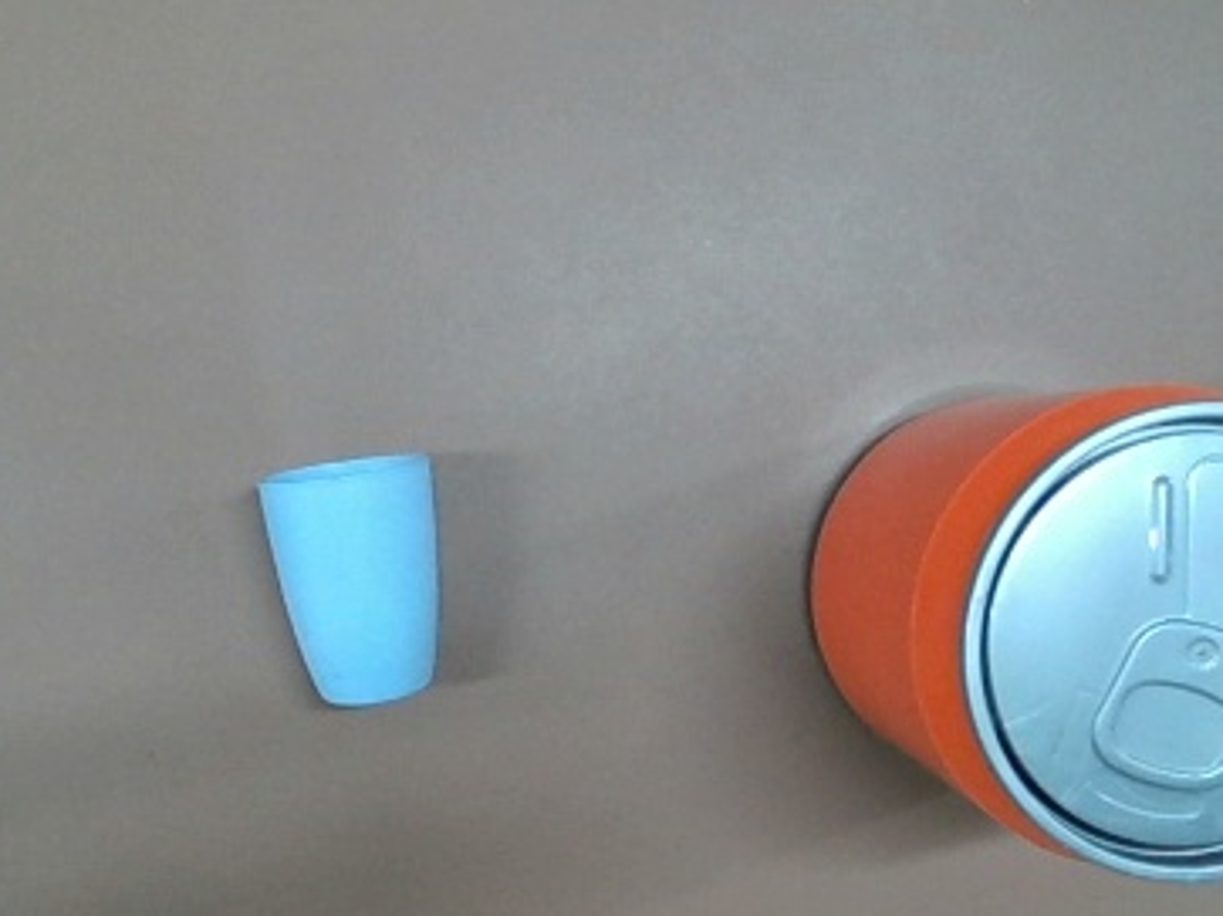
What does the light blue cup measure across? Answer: Something like 70 mm.
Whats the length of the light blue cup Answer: 112 mm.
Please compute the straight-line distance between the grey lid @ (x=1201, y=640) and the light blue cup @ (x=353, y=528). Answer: Around 337 mm, point to point.
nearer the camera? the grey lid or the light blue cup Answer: The grey lid sits closer.
